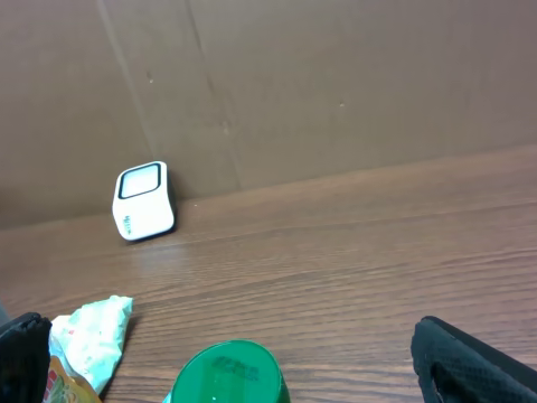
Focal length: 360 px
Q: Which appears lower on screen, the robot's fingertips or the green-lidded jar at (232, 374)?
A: the green-lidded jar at (232, 374)
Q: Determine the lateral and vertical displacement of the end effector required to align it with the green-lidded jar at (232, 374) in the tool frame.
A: 0.005 m left and 0.108 m down
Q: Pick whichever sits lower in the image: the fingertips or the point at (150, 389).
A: the point at (150, 389)
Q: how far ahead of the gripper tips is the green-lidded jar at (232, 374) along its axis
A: 0.077 m
